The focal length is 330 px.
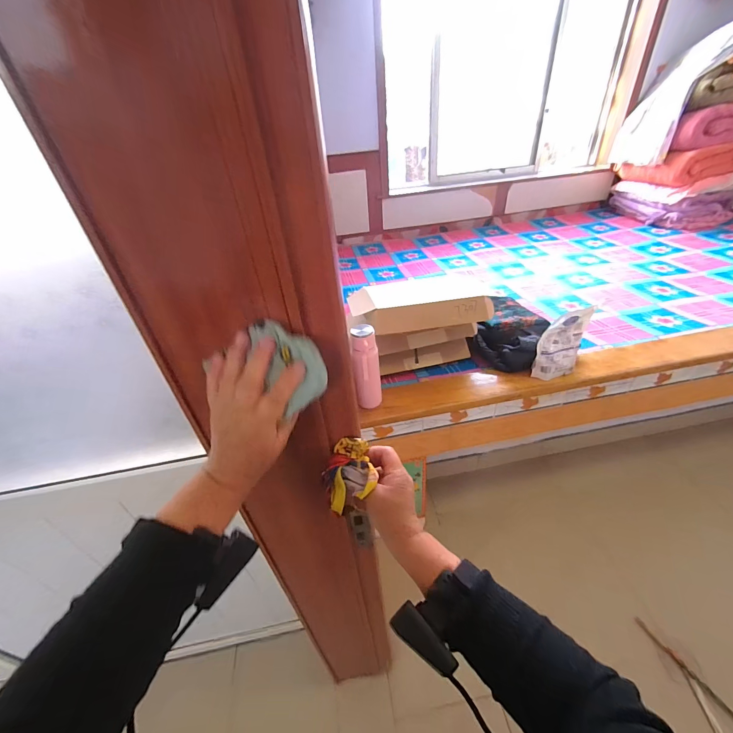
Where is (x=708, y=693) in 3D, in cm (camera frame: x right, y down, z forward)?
(102.3, 97.9, 100.0)

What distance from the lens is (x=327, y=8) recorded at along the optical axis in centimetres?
186.4

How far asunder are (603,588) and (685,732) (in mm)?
390

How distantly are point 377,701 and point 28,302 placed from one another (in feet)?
4.523

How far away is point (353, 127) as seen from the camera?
2.336 m

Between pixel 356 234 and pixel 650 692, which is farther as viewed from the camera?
pixel 356 234

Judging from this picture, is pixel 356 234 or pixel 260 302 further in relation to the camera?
pixel 356 234

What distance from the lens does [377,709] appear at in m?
1.040

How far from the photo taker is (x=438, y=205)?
2563 millimetres

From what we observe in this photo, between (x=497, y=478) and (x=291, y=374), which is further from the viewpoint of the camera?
(x=497, y=478)

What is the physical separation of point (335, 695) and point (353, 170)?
2.580 metres

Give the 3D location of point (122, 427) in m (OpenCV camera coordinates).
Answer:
(-0.475, 0.118, 0.651)

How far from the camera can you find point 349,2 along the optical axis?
1815 millimetres

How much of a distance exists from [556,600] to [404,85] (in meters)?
2.869

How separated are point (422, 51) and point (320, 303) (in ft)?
8.594

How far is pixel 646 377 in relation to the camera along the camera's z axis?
116.1cm

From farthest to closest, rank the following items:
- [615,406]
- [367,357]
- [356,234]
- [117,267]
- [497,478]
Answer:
[356,234] → [497,478] → [615,406] → [367,357] → [117,267]

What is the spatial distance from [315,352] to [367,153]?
231.4cm

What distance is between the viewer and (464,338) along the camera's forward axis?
1207mm

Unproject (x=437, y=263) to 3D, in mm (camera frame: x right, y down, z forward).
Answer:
(436, -638, 2061)

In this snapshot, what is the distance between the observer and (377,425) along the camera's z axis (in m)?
1.061

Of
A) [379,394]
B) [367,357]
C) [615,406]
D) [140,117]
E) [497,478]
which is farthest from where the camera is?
[497,478]

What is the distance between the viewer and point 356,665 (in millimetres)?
922
